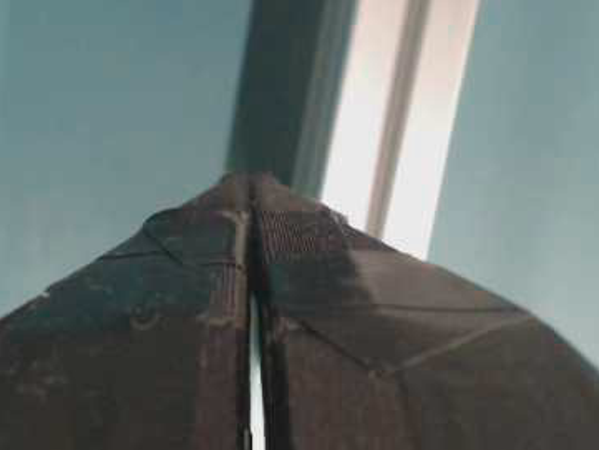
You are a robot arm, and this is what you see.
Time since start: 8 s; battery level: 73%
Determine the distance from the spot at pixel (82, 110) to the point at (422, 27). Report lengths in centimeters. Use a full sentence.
The point at (422, 27) lies at a distance from the spot at pixel (82, 110) of about 11.1 cm.

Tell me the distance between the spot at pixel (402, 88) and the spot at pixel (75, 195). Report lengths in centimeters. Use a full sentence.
distance from the spot at pixel (402, 88) to the spot at pixel (75, 195) is roughly 11.1 cm

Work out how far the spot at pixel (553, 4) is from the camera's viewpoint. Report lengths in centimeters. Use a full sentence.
The spot at pixel (553, 4) sits 32.2 cm from the camera.

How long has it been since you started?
It has been 8 seconds since I started.

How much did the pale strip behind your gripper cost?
I can't tell its price.

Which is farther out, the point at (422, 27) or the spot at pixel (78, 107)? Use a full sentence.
Between the spot at pixel (78, 107) and the point at (422, 27), the one that lies farther from the camera is the spot at pixel (78, 107).

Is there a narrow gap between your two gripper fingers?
Yes, a narrow gap runs between them.

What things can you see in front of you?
I can see two dark gripper fingers, a pale upright strip with a dark band beside it, and a blue-green background.

